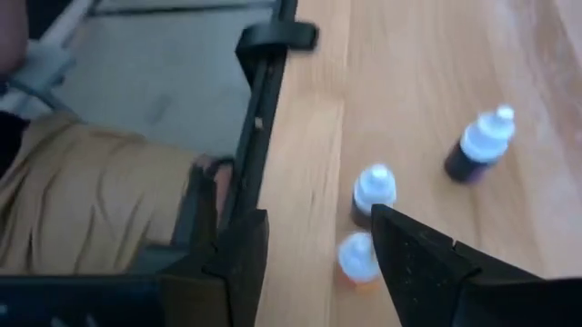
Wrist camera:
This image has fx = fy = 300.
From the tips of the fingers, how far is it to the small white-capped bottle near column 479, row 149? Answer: Right now, the small white-capped bottle near column 479, row 149 is 7.7 centimetres from the gripper tips.
